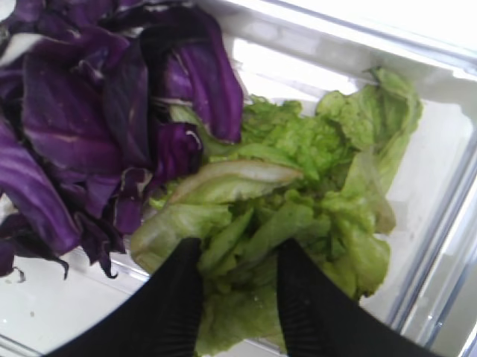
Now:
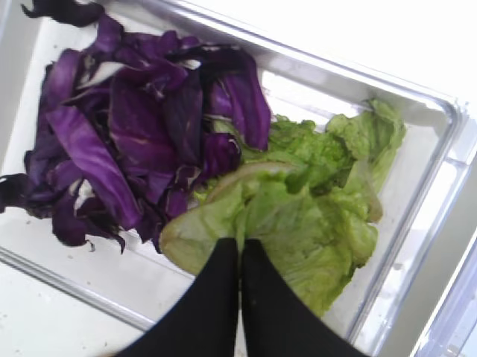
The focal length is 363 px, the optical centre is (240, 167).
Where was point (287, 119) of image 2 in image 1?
[265, 100]
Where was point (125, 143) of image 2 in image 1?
[46, 143]
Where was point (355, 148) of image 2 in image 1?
[355, 134]
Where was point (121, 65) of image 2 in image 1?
[39, 38]
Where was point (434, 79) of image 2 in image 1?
[456, 40]
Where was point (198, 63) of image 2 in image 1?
[141, 29]
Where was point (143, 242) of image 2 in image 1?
[91, 263]
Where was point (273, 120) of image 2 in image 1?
[247, 102]
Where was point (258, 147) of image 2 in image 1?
[228, 139]
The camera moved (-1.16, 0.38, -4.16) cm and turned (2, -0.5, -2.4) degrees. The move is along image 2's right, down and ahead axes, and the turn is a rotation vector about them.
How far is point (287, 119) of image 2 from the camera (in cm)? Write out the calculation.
Match in image 1: (265, 100)
Lens distortion: small
With the camera's turn undone = (265, 100) rotated by (-2, 0.5, 2.4) degrees = (271, 114)
Disparity in x = 271 - 287 = -16 px
Pixels from centre = 271 - 240 = 31 px
Depth = (focal length * move right - pixels from centre * move ahead) / disparity = (363 * (-1.16) - 31 * (-4.16)) / (-16) = (-421.08 - (-128.96)) / (-16) = -292.12 / (-16) = 18.3 cm
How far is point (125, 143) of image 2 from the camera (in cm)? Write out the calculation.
Match in image 1: (46, 143)
Lens distortion: small
With the camera's turn undone = (46, 143) rotated by (-2, 0.5, 2.4) degrees = (51, 148)
Disparity in x = 51 - 125 = -74 px
Pixels from centre = 51 - 240 = -189 px
Depth = (focal length * move right - pixels from centre * move ahead) / disparity = (363 * (-1.16) - (-189) * (-4.16)) / (-74) = (-421.08 - 786.24) / (-74) = -1207.32 / (-74) = 16.3 cm
